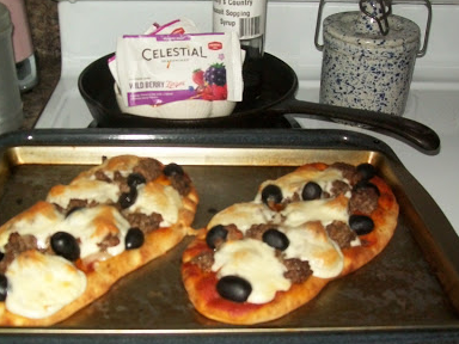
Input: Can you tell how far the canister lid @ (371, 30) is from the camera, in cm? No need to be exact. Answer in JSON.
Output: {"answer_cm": 94}
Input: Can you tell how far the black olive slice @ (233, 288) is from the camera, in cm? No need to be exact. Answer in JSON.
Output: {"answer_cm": 73}
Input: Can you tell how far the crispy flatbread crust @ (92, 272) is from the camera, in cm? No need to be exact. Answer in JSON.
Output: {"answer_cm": 76}
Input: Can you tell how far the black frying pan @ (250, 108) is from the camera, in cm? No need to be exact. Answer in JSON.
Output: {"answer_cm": 97}
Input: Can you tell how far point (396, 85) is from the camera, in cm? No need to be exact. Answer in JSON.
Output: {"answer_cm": 95}
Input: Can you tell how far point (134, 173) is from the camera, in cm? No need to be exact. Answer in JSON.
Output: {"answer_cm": 85}
